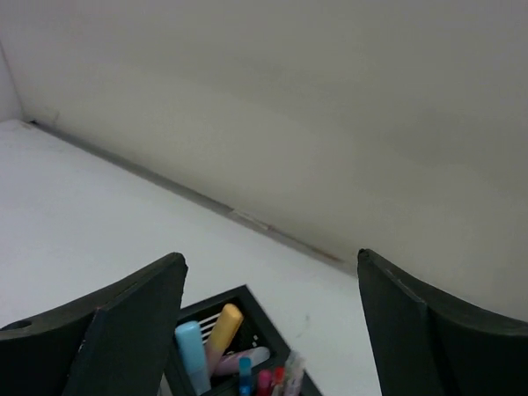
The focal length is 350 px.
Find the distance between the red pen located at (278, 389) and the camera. 27.7 cm
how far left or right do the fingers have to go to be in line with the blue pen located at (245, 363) left by 2.5 cm
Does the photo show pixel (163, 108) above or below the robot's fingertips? above
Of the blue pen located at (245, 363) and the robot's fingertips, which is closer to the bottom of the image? the blue pen located at (245, 363)
